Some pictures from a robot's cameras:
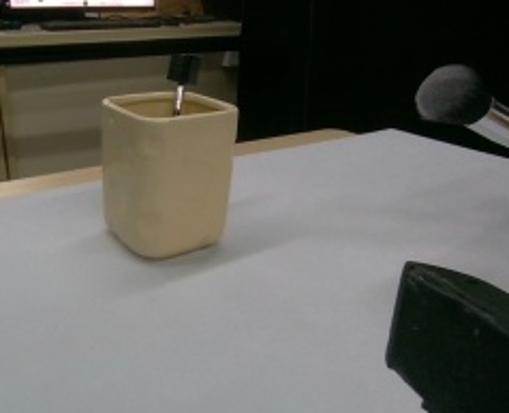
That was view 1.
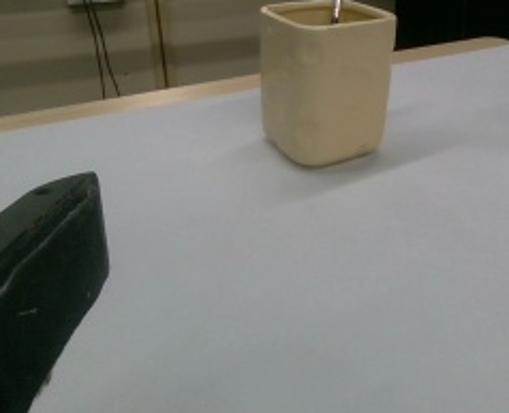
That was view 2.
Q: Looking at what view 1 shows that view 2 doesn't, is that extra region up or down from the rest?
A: up
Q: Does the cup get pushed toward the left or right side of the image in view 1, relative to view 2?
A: left
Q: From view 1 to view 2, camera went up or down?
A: down
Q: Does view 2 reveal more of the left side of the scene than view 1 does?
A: yes
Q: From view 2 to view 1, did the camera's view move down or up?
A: up
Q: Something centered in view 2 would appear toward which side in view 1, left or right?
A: left
